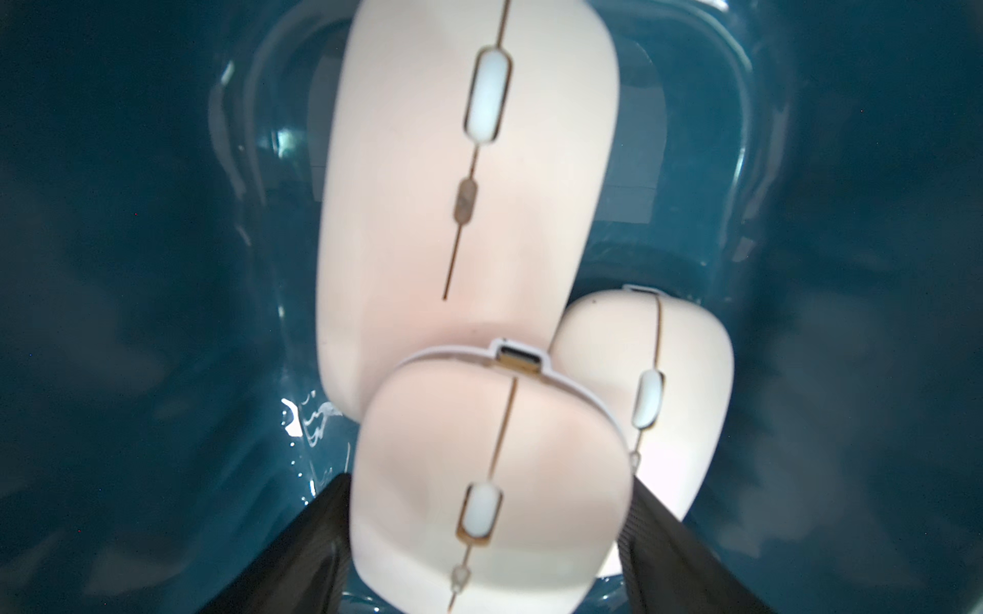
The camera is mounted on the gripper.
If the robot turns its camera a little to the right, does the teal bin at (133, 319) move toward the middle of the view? no
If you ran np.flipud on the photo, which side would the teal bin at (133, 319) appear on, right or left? left
